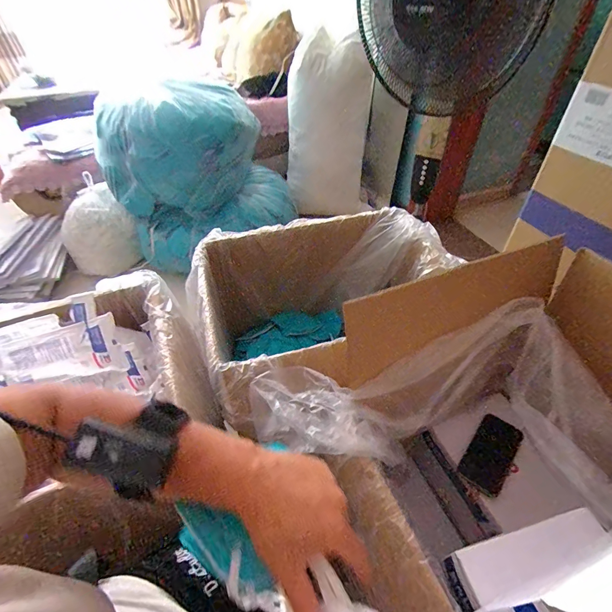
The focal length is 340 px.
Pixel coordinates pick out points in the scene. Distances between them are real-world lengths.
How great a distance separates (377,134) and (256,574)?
7.243 ft

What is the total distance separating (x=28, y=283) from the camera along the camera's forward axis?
1.470 metres

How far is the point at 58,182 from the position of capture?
1.671m

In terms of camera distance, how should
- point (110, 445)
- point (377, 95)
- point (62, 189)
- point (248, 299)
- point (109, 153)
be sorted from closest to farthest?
point (110, 445)
point (248, 299)
point (109, 153)
point (62, 189)
point (377, 95)

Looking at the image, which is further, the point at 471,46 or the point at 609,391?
the point at 471,46

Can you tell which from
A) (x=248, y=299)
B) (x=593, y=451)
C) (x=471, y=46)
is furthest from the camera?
(x=248, y=299)

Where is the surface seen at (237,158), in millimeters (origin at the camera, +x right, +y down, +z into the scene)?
(-312, -674, 1553)

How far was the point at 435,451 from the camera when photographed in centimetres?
67.7

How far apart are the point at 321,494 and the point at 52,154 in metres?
2.013

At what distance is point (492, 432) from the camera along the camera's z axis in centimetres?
69.9

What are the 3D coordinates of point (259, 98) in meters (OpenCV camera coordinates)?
(-0.267, -1.185, 1.938)

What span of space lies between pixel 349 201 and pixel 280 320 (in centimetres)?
138.9

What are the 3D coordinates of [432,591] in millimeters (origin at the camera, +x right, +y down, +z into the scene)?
(148, 334, 397)

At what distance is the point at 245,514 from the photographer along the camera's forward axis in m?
0.275

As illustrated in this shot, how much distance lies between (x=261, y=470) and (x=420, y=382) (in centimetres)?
30.7

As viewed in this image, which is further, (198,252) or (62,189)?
(62,189)

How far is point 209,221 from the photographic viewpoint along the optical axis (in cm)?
161.2

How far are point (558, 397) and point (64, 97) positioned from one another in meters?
2.720

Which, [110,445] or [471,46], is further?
[471,46]

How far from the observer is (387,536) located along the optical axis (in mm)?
448

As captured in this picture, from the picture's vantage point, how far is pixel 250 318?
41.83 inches

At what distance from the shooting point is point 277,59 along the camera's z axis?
227.2 cm

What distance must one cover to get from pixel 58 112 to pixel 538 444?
2943 millimetres
